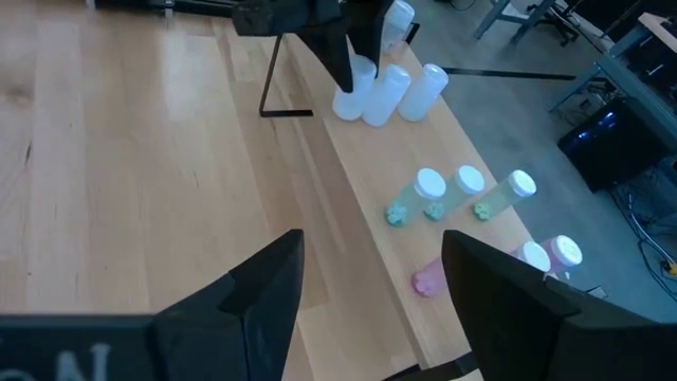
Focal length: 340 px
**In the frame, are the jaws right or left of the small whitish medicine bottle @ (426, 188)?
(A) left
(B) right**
(A) left

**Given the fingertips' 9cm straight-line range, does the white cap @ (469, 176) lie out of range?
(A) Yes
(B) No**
(A) Yes

